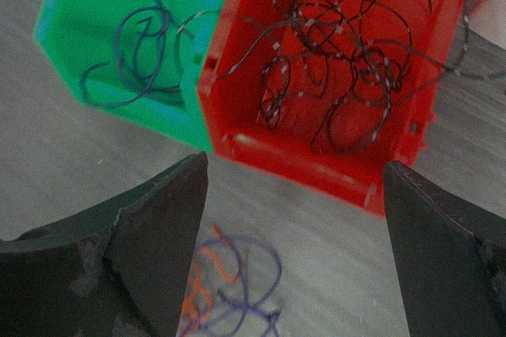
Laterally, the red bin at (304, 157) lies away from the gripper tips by 5 mm to the right.
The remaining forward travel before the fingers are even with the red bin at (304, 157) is 51 mm.
